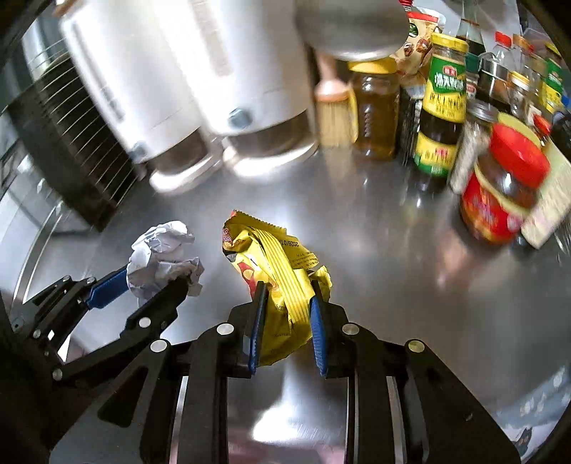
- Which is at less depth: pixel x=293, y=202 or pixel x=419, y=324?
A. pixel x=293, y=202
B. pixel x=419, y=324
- B
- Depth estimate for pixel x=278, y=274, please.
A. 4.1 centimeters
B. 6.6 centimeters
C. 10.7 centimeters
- C
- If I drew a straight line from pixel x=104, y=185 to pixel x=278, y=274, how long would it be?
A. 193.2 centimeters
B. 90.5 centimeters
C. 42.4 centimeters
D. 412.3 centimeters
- C
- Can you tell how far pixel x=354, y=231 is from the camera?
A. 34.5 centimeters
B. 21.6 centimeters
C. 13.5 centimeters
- B
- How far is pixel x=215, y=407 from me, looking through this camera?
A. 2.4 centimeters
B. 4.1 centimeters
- B
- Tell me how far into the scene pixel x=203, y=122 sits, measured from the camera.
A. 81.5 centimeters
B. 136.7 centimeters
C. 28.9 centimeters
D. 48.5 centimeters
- C
